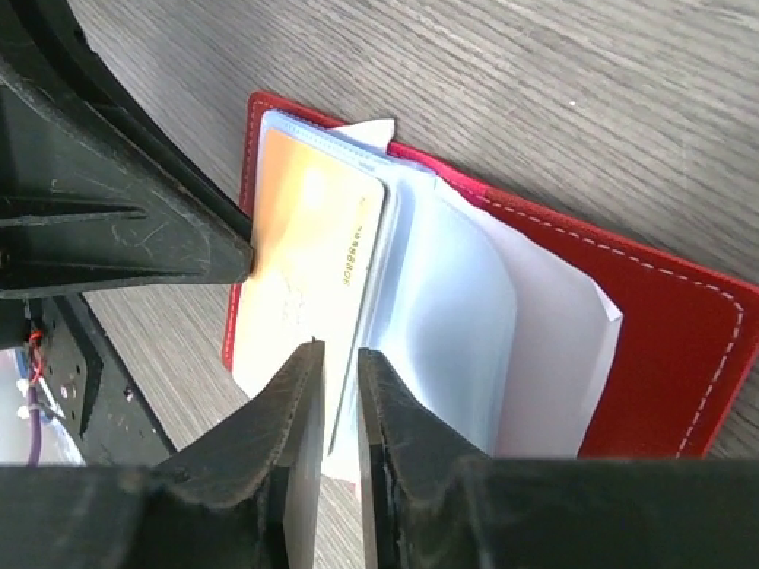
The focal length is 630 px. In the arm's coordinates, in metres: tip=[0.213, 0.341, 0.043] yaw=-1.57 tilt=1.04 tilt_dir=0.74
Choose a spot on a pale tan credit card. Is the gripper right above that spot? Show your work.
Pale tan credit card: at (320, 197)
Spot straight below the gripper: (404, 341)
Offset right in the image ~ -0.027 m
Offset up in the image ~ 0.036 m
Image right, in the arm's axes = (cos(yaw), sin(yaw)) = (cos(-1.57), sin(-1.57)) = (0.001, -1.000)
Image up, in the arm's axes = (-sin(yaw), cos(yaw)) = (1.000, 0.001)
Move = offset right * image right + offset up * image up = -0.027 * (0.001, -1.000) + 0.036 * (1.000, 0.001) = (0.036, 0.027) m
Target = tip + move = (0.213, 0.341) + (0.036, 0.027) = (0.249, 0.368) m
Distance to move = sqrt(0.036**2 + 0.027**2) = 0.045 m
Lined up (within 0.02 m)? 0.045 >= 0.02, so no
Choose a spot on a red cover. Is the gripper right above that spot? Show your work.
Red cover: at (698, 314)
Spot straight below the gripper: (404, 341)
Offset right in the image ~ 0.069 m
Offset up in the image ~ 0.019 m
Image right, in the arm's axes = (cos(yaw), sin(yaw)) = (cos(-1.57), sin(-1.57)) = (0.001, -1.000)
Image up, in the arm's axes = (-sin(yaw), cos(yaw)) = (1.000, 0.001)
Move = offset right * image right + offset up * image up = 0.069 * (0.001, -1.000) + 0.019 * (1.000, 0.001) = (0.019, -0.069) m
Target = tip + move = (0.213, 0.341) + (0.019, -0.069) = (0.232, 0.272) m
Distance to move = sqrt(0.019**2 + (-0.069)**2) = 0.072 m
Lined up (within 0.02 m)? 0.072 >= 0.02, so no
